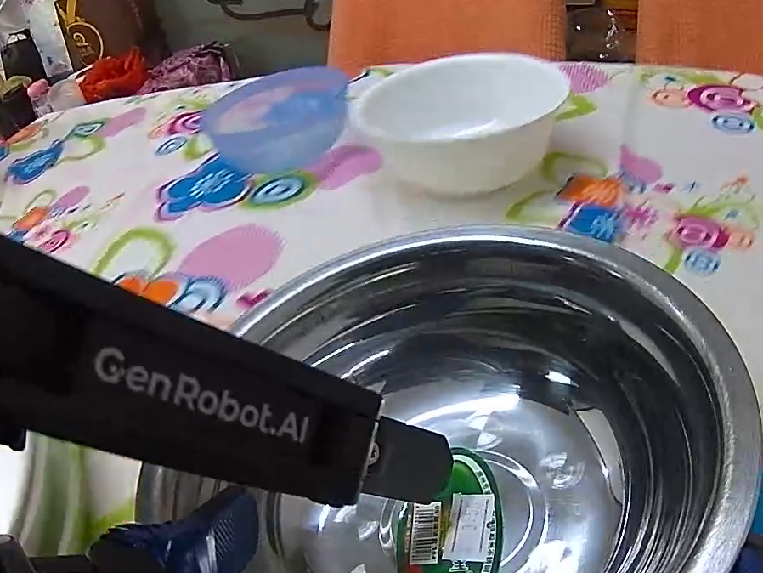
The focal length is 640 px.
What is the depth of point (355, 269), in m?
0.170
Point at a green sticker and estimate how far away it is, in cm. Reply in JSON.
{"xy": [448, 543], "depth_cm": 14.6}
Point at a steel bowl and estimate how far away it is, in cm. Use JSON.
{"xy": [603, 397], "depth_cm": 16.0}
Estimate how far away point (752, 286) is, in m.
0.257
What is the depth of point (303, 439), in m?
0.103
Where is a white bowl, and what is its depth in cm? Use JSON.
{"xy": [481, 102], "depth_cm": 36.3}
